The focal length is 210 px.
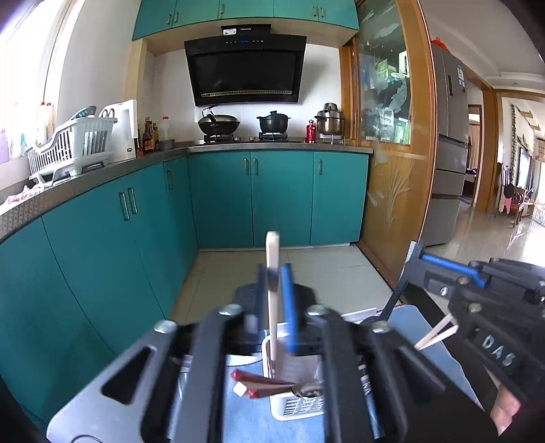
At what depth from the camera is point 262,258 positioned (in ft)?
4.865

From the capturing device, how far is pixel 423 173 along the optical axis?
866 mm

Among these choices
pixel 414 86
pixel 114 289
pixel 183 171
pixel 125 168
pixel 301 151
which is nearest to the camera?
pixel 114 289

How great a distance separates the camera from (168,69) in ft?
4.654

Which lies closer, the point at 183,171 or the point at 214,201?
the point at 183,171

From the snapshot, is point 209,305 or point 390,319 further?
point 209,305

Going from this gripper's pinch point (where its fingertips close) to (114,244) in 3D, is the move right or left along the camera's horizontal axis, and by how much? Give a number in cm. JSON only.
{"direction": "left", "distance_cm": 51.0}

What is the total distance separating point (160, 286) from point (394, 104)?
166.2 centimetres

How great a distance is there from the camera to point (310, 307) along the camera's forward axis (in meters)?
0.079

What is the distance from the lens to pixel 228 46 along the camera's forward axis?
1.134m

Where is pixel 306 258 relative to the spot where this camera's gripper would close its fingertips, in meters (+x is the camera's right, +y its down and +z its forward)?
(0.242, 0.269, 1.361)

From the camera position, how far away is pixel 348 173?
1.414 metres

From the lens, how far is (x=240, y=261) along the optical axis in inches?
56.68

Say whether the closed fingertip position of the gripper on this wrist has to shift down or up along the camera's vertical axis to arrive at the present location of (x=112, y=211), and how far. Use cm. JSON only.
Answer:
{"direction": "up", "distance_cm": 5.2}

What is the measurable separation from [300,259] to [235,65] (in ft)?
5.132

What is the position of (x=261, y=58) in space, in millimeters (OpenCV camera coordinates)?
(-89, -1209, 1269)

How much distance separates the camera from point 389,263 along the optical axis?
3.935 ft

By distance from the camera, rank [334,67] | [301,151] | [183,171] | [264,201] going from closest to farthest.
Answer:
[183,171] < [301,151] < [264,201] < [334,67]

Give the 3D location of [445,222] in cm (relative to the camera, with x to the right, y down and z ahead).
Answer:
(158.7, 5.0, 144.3)

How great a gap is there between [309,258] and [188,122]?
1.534m

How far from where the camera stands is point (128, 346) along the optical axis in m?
0.486

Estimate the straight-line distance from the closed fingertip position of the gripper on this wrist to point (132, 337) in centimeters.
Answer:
74.8

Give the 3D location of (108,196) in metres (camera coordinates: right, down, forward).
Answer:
(-0.514, -0.063, 0.504)

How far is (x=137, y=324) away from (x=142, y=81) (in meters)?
1.670

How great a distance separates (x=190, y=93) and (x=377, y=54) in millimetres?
1585

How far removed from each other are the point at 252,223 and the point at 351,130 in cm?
120.1

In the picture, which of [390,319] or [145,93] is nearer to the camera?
[390,319]
